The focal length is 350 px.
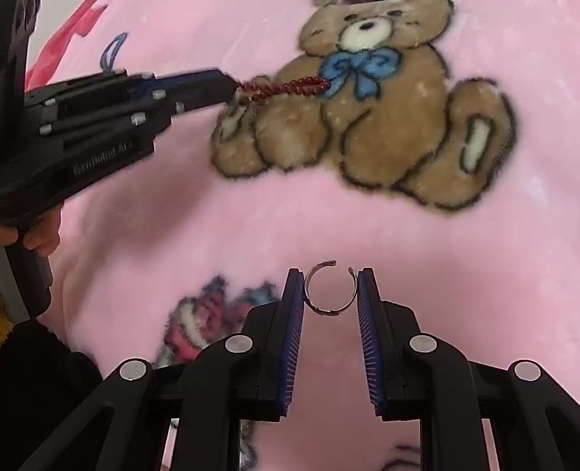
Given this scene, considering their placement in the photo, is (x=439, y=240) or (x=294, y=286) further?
(x=439, y=240)

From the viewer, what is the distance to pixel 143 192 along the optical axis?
0.820 ft

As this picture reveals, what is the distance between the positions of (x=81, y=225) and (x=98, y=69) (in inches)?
9.56

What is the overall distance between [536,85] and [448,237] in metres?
0.104

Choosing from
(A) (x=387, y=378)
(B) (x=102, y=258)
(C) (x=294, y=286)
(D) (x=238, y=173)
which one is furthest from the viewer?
(B) (x=102, y=258)

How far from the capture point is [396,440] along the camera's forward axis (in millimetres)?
130

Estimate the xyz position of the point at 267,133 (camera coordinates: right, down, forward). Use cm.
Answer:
(-1.5, -6.4, 21.4)

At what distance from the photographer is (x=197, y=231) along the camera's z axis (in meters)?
0.215

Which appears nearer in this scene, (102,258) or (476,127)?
(476,127)

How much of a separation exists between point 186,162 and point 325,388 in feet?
0.578

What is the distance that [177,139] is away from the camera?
0.253 metres

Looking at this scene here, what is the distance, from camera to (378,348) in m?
0.082

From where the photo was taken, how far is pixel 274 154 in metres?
0.207

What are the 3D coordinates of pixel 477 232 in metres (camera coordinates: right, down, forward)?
(0.085, 0.000, 0.143)

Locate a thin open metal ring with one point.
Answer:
(329,287)

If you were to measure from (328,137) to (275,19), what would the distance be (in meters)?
0.154

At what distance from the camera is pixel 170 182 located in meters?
0.240

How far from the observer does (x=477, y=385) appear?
67 mm
